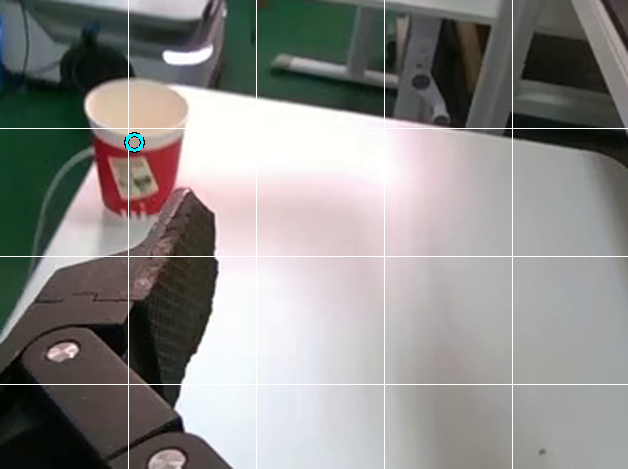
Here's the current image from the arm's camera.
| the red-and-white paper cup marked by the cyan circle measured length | 13 cm |
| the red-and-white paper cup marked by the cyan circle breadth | 7 cm |
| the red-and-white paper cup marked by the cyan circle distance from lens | 70 cm |
